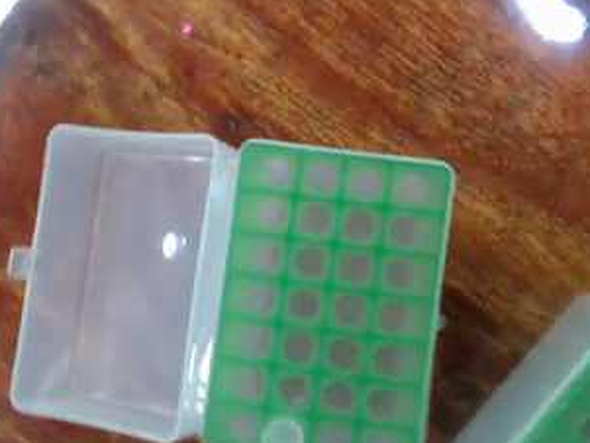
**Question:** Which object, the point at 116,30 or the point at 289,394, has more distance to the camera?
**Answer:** The more distant is the point at 116,30.

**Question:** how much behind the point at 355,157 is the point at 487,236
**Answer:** It's 123 millimetres farther away.

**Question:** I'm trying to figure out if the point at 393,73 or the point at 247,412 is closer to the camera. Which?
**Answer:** The nearer one is the point at 247,412.

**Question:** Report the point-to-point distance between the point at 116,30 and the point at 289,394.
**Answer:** That's roughly 255 millimetres.

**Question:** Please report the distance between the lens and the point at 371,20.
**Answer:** I'd say 488 millimetres.

